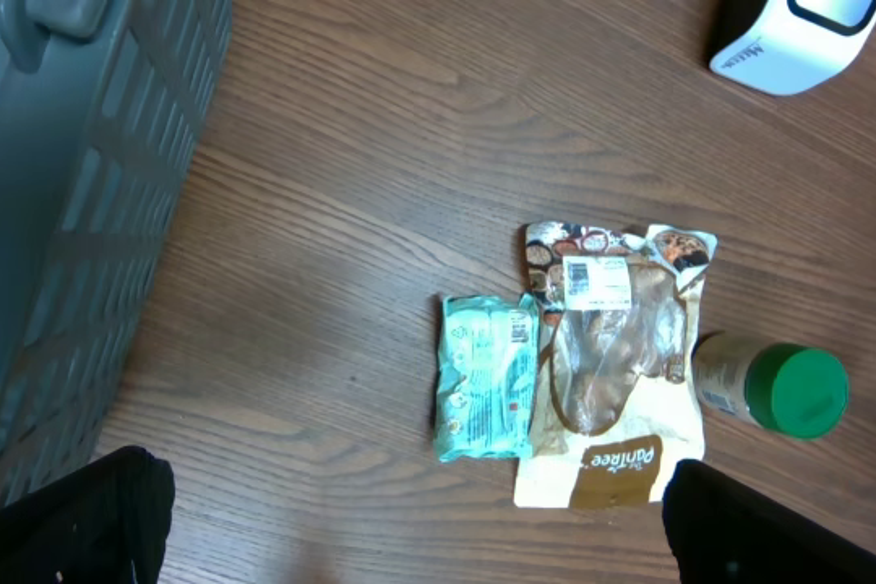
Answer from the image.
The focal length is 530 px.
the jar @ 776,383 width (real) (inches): 2.4
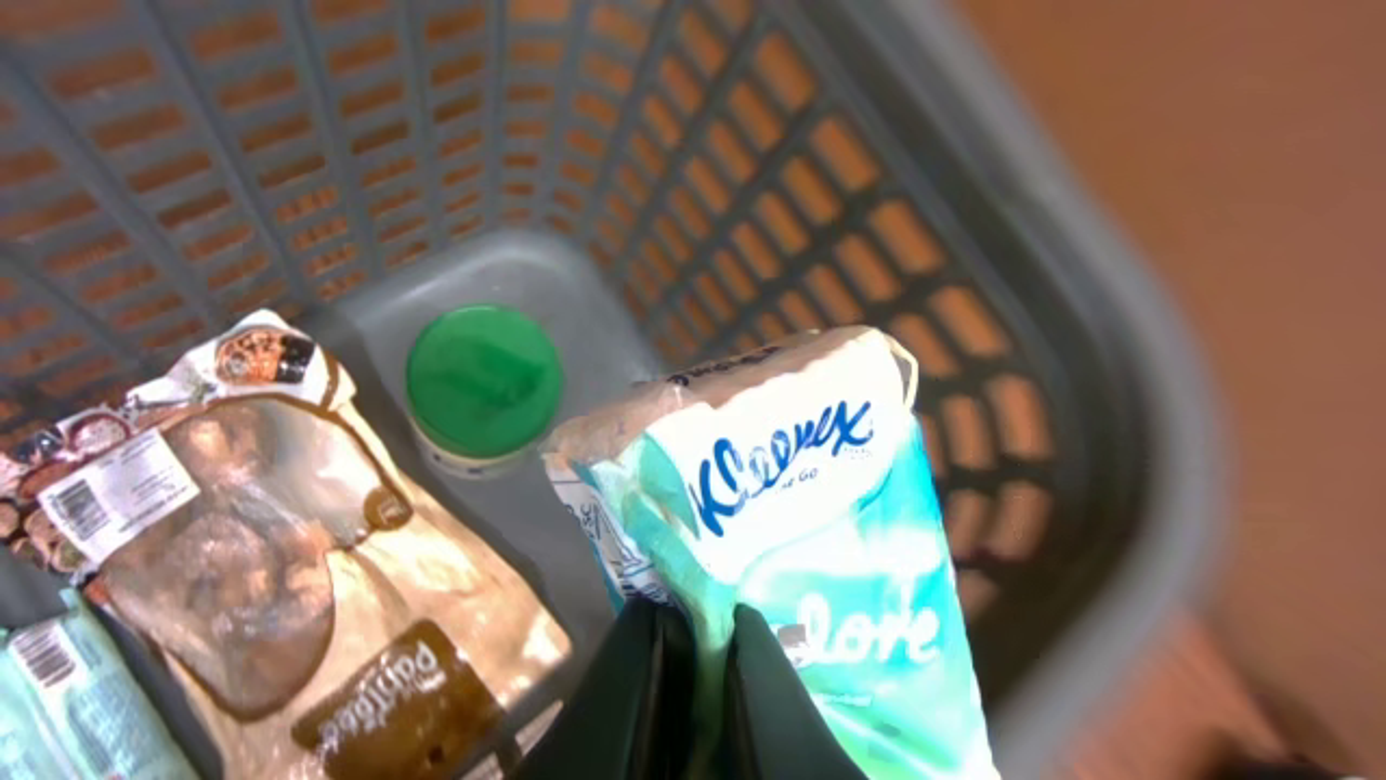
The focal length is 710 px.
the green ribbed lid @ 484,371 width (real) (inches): 2.5
